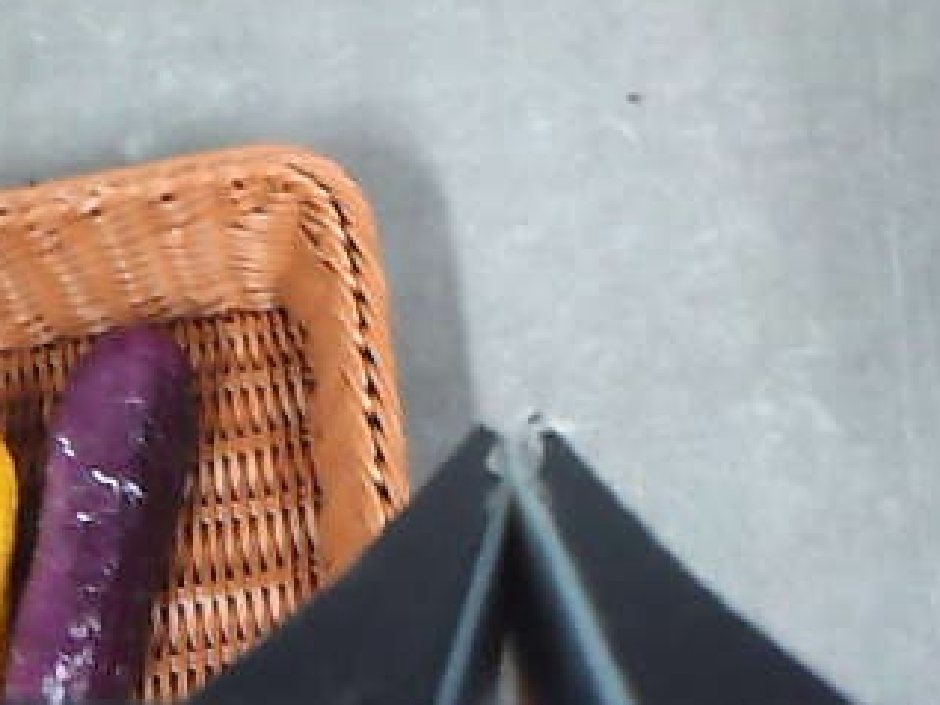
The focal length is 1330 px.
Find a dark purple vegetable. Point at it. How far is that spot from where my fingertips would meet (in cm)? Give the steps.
Where the fingertips would meet: at (526, 455), depth ≈ 13.4 cm
Dark purple vegetable: at (126, 416), depth ≈ 39.0 cm
Ahead = object depth - fingertip depth = 39.0 - 13.4 = 25.6 cm
Right of the fingertips ≈ -11.7 cm
Down from the fingertips ≈ 3.8 cm
Straight-line distance = sqrt(ahead^2 + right^2 + down^2) = sqrt(25.6^2 + (-11.7)^2 + 3.8^2) = 28.4 cm
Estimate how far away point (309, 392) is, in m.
0.44
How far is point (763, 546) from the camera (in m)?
0.42
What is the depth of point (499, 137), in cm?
48.9
